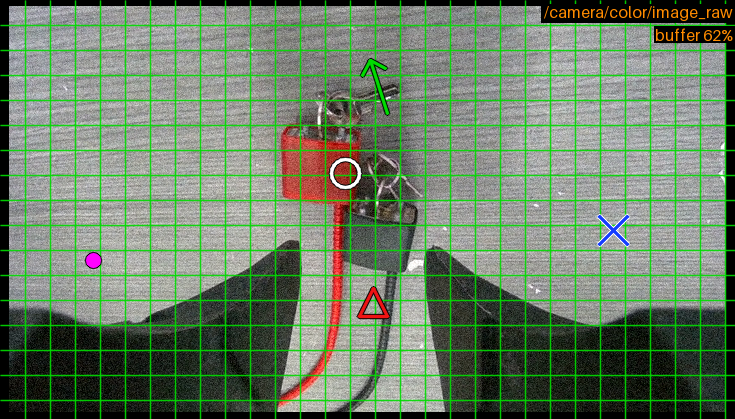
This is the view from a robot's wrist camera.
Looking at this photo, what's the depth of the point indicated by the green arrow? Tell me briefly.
Looks like 6.0 inches.

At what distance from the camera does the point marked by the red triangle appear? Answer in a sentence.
It's about 8.5 inches away.

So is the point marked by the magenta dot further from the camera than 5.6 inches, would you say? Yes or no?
yes

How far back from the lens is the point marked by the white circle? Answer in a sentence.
It's about 6.1 inches away.

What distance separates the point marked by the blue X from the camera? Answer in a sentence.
That's 7.0 inches.

